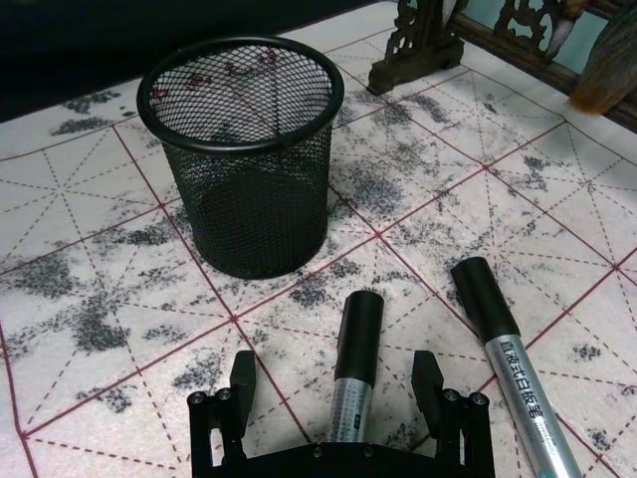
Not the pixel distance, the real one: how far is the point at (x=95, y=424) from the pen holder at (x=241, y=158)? They're about 13.6cm apart.
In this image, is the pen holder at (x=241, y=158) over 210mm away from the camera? No
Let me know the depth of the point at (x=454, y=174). Approximately 27.6cm.
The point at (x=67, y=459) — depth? The point at (x=67, y=459) sits about 16.6cm away.
